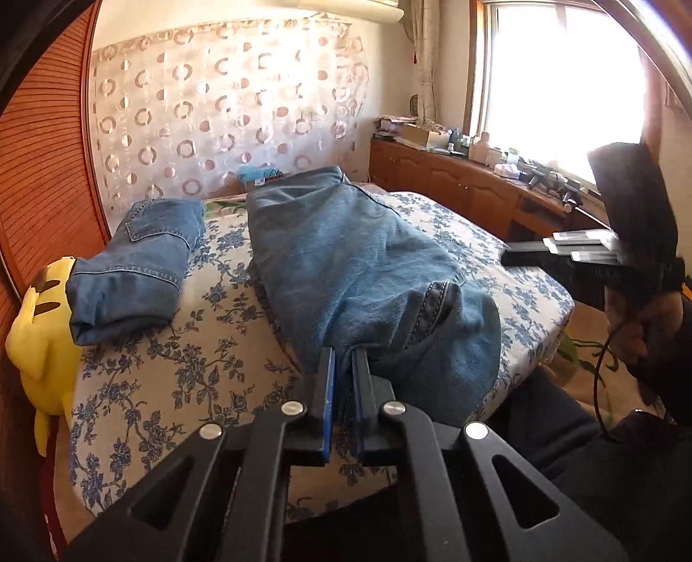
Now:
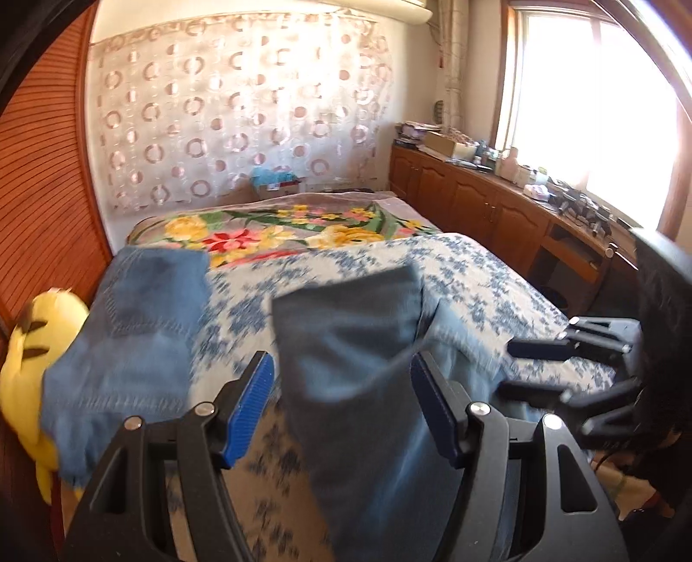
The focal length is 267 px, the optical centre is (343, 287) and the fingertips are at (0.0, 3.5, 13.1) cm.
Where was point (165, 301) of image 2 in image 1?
[172, 220]
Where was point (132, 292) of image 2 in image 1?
[147, 221]
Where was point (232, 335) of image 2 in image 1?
[219, 251]
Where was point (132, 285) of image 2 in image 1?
[147, 217]
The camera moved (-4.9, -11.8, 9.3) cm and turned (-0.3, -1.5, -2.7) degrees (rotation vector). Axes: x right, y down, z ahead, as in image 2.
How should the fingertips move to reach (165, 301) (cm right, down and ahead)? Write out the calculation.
In image 1: (172, 220)
Lens distortion: too large to triangulate
Estimated depth ≈ 21.7 cm
Right of the camera ≈ -17.4 cm
Down from the camera ≈ 1.4 cm
From the fingertips = (right, down, depth) − fingertips = (-17.4, 1.4, 21.7) − (0.0, 3.5, 13.1) = (-17.4, -2.1, 8.6) cm
Would the fingertips close on that exact spot? no
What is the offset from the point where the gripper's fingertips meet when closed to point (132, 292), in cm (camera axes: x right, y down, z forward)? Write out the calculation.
In image 1: (147, 221)
Lens distortion: too large to triangulate
Estimated depth ≈ 21.4 cm
Right of the camera ≈ -22.2 cm
Down from the camera ≈ 0.6 cm
From the fingertips = (right, down, depth) − fingertips = (-22.2, 0.6, 21.4) − (0.0, 3.5, 13.1) = (-22.2, -2.9, 8.3) cm
Would the fingertips close on that exact spot? no
